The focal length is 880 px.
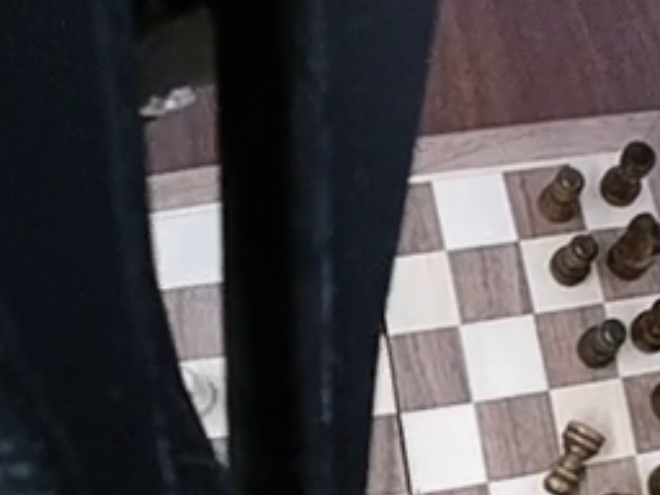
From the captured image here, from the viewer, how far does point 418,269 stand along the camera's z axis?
1.121ft

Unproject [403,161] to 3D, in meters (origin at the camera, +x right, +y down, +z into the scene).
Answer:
(0.006, -0.007, 0.067)

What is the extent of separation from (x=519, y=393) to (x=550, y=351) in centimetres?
2.1

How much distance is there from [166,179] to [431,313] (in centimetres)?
12.2

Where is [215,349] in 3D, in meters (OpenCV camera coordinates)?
(-0.044, 0.039, 0.332)

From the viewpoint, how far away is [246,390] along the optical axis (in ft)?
0.230

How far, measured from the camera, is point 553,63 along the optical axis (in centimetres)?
40.5

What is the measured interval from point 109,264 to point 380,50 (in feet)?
0.092

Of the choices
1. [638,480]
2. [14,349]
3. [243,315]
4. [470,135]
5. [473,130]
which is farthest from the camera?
[473,130]

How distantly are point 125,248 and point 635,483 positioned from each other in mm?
305

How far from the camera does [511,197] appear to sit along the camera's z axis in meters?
0.353

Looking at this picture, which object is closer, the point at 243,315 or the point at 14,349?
the point at 14,349

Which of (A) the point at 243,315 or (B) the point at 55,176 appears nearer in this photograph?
(B) the point at 55,176

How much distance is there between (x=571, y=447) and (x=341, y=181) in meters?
0.270

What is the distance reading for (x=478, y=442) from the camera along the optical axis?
0.317 m

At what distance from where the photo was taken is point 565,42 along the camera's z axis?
410mm

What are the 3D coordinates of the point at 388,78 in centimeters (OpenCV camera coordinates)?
(0.4, -1.3, 6.5)

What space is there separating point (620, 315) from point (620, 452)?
0.177 ft

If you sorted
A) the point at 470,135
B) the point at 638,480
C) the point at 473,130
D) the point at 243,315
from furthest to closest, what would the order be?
the point at 473,130 → the point at 470,135 → the point at 638,480 → the point at 243,315

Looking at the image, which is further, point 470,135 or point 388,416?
point 470,135

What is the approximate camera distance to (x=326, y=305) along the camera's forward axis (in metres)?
0.063

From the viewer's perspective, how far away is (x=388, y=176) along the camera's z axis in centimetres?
6.6

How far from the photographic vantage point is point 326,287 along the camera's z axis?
0.207ft
